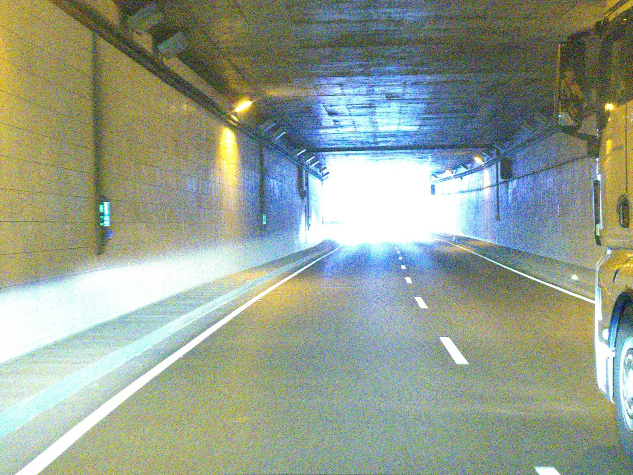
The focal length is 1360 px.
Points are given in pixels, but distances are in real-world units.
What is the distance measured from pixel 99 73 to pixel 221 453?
28.6 ft

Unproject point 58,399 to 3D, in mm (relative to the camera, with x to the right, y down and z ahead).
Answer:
(-2002, 1254, 10528)

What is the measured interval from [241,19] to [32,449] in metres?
13.2

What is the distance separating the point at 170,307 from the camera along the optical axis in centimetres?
2061

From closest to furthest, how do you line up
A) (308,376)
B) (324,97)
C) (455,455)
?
1. (455,455)
2. (308,376)
3. (324,97)

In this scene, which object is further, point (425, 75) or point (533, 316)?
point (425, 75)

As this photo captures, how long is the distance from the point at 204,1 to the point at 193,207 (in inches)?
249

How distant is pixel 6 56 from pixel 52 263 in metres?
2.46

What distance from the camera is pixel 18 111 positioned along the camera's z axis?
1269 cm

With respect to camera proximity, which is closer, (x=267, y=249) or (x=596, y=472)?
(x=596, y=472)

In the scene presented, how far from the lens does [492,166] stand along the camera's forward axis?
70315mm

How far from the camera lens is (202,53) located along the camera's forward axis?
23.2 meters

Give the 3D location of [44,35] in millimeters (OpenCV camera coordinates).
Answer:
(-2775, -2047, 13807)

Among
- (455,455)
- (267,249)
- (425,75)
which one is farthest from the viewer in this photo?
(267,249)

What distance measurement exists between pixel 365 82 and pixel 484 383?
19.7 meters

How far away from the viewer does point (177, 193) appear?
22.9 m

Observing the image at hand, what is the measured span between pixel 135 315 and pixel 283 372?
585cm

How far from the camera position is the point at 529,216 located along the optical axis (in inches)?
2044

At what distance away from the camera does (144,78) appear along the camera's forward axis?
65.6 ft

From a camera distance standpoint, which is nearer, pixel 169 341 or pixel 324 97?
pixel 169 341

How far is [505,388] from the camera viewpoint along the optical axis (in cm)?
1198

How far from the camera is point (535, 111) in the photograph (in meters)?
41.5

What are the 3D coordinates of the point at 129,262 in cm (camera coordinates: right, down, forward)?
(-255, 34, 1847)
